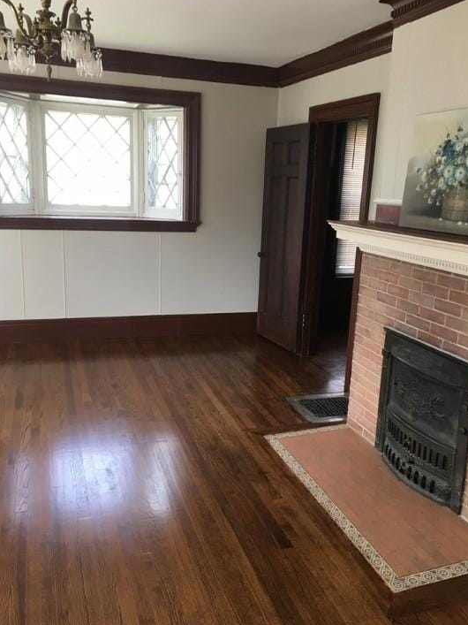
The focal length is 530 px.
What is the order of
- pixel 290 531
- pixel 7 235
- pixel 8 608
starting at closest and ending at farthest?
pixel 8 608 < pixel 290 531 < pixel 7 235

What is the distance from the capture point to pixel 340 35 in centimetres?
384

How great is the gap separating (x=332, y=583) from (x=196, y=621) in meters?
0.57

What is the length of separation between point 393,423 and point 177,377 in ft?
6.18

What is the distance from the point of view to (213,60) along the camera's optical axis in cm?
482

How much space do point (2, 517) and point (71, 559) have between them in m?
0.47

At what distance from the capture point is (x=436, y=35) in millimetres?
2721

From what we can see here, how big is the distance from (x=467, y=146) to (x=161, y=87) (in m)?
3.19

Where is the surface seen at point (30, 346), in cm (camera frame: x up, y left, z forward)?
(-31, 184, 483)

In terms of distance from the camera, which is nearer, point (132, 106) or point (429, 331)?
point (429, 331)

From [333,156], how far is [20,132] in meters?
3.07

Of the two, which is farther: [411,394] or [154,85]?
[154,85]

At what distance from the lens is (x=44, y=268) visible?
485cm

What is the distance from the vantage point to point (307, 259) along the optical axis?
4.67 meters

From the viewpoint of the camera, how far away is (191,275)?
5.29 meters

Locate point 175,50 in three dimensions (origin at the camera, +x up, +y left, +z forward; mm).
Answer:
(2221, 498, 4534)

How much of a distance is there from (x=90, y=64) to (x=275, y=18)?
1642mm

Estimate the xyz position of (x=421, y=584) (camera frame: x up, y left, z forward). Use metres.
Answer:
(-1.07, -0.74, 2.08)

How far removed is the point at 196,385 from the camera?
4.10 meters

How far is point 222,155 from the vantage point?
5.14 meters

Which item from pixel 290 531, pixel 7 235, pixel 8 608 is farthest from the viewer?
pixel 7 235

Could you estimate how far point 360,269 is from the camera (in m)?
3.38
